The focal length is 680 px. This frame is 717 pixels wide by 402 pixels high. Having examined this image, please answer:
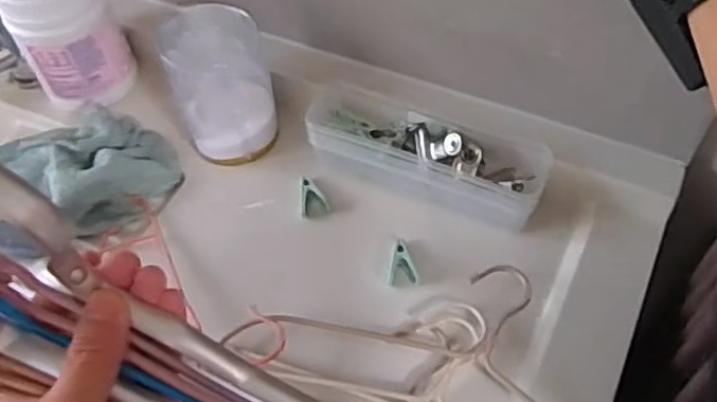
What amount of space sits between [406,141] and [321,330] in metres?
0.22

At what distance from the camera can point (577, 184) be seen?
72.6 centimetres

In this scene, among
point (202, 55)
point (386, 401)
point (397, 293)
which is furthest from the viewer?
point (202, 55)

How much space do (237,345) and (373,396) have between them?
0.14 meters

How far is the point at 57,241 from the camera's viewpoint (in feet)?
0.73

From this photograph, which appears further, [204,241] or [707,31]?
[204,241]

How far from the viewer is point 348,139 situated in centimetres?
73.7

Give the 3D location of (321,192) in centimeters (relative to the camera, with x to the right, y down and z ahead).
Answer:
(-3.9, -0.8, 75.1)

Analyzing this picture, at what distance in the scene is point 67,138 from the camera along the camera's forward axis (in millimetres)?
767

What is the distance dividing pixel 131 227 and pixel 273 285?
0.17 m

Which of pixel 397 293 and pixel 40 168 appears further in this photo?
pixel 40 168

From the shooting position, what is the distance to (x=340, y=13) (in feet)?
2.52

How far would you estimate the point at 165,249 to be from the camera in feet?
2.40

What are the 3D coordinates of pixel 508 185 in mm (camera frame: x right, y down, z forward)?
(153, -14, 687)

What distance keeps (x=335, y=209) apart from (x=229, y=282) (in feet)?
0.53

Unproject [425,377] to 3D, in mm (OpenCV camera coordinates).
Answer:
(62, 164, 617)

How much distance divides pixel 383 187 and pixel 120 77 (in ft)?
1.17

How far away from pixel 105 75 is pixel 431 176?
1.346 ft

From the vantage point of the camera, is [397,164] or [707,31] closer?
[707,31]

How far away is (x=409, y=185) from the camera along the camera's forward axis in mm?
732

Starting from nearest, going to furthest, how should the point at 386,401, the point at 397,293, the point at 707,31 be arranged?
the point at 707,31 → the point at 386,401 → the point at 397,293

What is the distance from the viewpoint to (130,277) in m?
0.28

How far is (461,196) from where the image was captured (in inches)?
28.06
